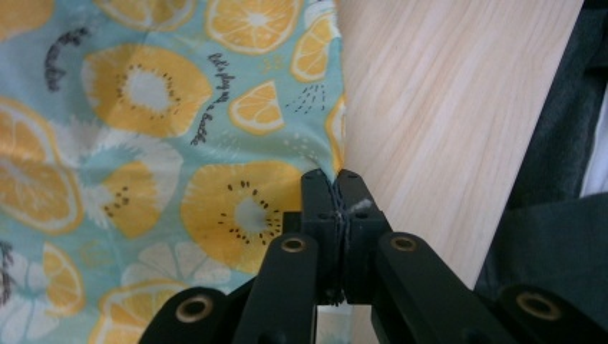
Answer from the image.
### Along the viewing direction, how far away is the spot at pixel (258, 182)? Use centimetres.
12.9 cm

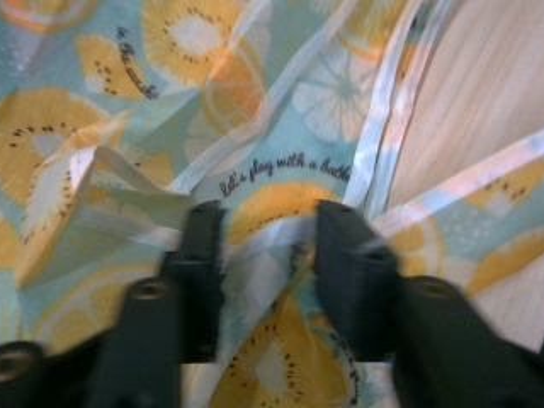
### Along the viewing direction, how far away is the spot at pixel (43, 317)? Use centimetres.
9.8 cm

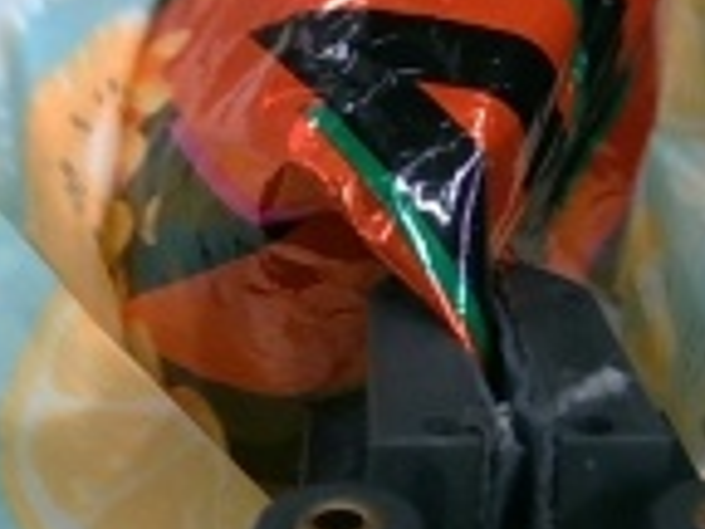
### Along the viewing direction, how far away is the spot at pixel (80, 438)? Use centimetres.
12.7 cm

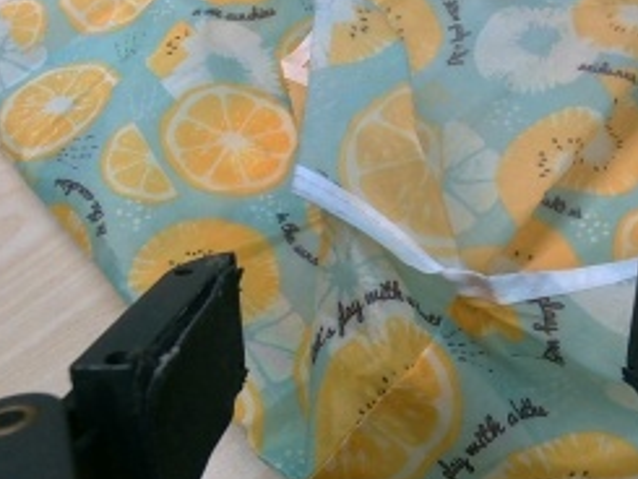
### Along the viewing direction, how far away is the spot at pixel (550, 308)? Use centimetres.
15.0 cm

